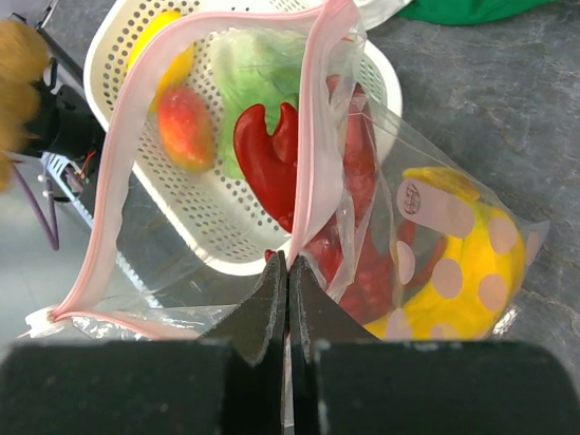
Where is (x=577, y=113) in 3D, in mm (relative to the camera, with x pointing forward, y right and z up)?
(343, 244, 88)

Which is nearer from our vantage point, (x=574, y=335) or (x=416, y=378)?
(x=416, y=378)

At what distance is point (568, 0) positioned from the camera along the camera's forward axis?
1.154 feet

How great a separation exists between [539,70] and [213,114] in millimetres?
330

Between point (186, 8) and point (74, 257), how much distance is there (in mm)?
363

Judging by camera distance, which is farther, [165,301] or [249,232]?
[165,301]

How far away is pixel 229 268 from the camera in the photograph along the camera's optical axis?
368 millimetres

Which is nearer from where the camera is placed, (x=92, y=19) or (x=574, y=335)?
(x=574, y=335)

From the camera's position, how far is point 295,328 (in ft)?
0.29

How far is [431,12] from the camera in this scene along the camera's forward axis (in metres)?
0.39

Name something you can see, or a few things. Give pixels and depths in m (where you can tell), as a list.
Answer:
- red lobster (277, 159)
- mango (186, 127): 0.451 m

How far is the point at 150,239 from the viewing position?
0.52 metres

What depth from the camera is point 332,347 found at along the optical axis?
0.116 ft

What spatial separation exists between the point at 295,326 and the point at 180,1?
0.51 meters

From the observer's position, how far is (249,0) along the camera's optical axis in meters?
0.48

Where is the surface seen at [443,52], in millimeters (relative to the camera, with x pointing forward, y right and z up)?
(393, 148, 160)

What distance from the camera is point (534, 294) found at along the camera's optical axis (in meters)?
0.34

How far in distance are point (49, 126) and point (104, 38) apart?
0.405 feet
